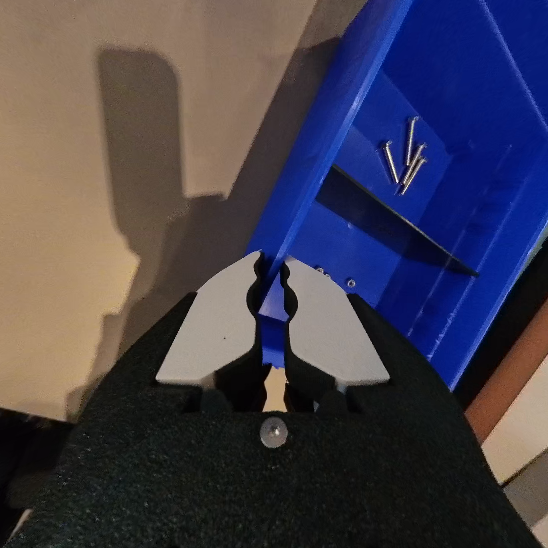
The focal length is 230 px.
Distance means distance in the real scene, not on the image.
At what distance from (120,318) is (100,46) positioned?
0.188 meters

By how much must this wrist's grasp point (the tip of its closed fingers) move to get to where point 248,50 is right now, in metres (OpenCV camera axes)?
(-0.019, -0.161, 0.033)

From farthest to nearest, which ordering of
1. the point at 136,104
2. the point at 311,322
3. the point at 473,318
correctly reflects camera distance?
the point at 473,318 → the point at 136,104 → the point at 311,322

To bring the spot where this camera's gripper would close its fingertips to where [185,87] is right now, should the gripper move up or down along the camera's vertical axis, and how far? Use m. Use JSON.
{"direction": "up", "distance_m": 0.126}

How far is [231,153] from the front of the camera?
0.190 meters

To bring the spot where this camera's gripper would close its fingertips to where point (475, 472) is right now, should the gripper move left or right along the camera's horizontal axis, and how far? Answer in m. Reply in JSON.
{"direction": "right", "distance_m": 0.041}

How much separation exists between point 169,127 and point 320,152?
12.4 centimetres

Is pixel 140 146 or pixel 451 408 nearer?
pixel 451 408

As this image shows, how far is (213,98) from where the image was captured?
0.176m

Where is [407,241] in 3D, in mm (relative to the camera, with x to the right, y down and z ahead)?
(144, -35, 249)

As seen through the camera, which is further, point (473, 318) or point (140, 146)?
point (473, 318)

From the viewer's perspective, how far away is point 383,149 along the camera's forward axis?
226 mm

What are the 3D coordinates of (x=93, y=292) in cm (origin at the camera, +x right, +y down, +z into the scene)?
(-14.1, 1.4, 18.0)

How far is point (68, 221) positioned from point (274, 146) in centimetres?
16.9

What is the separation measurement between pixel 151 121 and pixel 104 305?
0.145 metres

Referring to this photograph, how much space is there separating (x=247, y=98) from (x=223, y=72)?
2.3 cm

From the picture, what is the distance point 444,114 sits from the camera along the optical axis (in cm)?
22.1

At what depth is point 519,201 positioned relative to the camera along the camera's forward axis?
21.0cm

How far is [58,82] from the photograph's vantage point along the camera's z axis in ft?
0.473

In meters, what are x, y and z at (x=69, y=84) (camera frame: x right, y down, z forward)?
(-0.130, -0.121, 0.146)

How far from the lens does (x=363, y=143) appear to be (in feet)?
0.718

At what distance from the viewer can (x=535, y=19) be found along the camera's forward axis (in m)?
0.144

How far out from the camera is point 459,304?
21.4 cm

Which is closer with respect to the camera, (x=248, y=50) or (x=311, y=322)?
(x=311, y=322)

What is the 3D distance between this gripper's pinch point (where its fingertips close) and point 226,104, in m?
0.134

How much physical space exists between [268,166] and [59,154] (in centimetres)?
14.8

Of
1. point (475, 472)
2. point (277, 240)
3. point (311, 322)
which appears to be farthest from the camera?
point (277, 240)
